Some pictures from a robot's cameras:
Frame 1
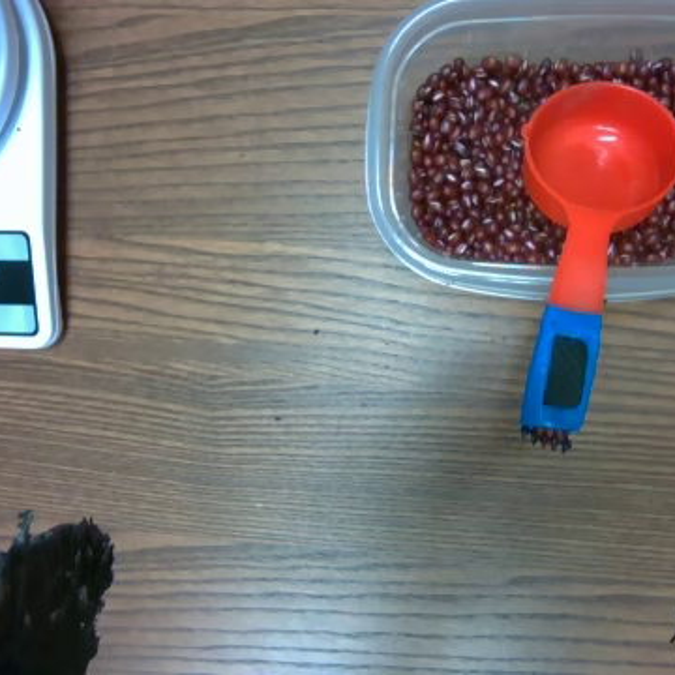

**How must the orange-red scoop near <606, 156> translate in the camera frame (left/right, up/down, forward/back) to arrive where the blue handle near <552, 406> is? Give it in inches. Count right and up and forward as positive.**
(-1.4, -4.1, -2.0)

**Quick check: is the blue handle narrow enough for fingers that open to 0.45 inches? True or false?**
False

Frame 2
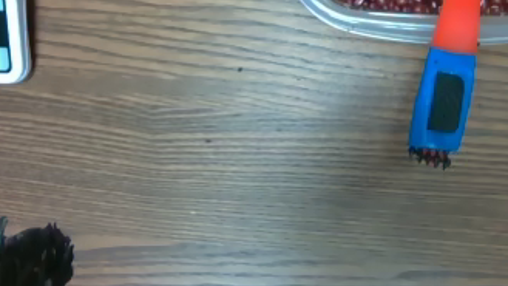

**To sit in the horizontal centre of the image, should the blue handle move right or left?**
left

